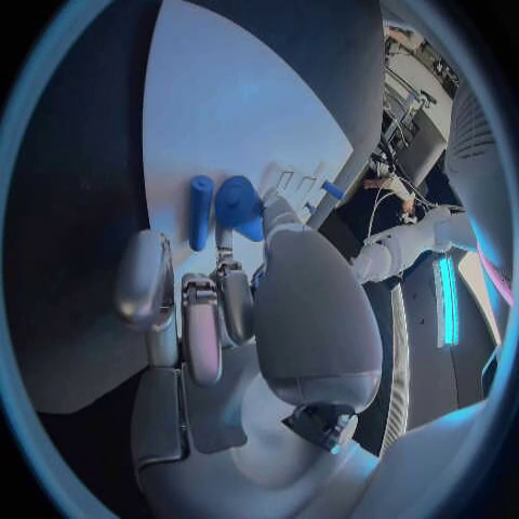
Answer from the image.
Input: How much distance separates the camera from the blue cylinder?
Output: about 8.5 cm
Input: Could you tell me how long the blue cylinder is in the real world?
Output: about 4.7 cm
